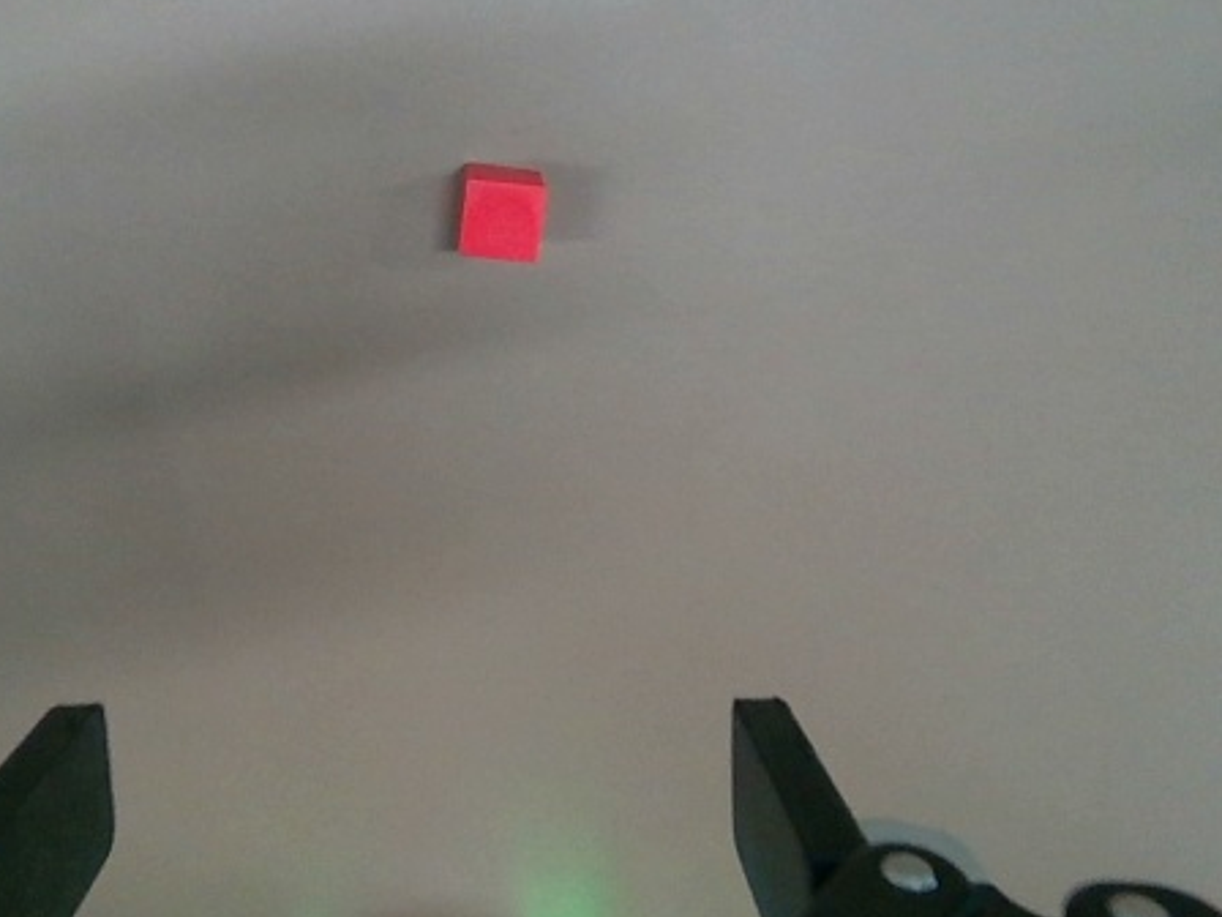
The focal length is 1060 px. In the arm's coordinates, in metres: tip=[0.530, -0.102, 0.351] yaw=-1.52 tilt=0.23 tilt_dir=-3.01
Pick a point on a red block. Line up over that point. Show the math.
Red block: at (500, 197)
Going straight down, the gripper lands at: (446, 201)
Gap right in the image ≈ 0.025 m
Gap up in the image ≈ 0.007 m
Image right, in the arm's axes = (cos(yaw), sin(yaw)) = (cos(-1.52), sin(-1.52)) = (0.051, -0.999)
Image up, in the arm's axes = (-sin(yaw), cos(yaw)) = (0.999, 0.051)
Move = gap right × image right + gap up × image up = 0.025 × (0.051, -0.999) + 0.007 × (0.999, 0.051) = (0.008, -0.025) m
New position = tip + move = (0.530, -0.102) + (0.008, -0.025) = (0.538, -0.127) m
Distance to move = √(0.008² + (-0.025)²) = 0.026 m
Lined up before moving (within 0.02 m)? 0.026 ≥ 0.02, so no
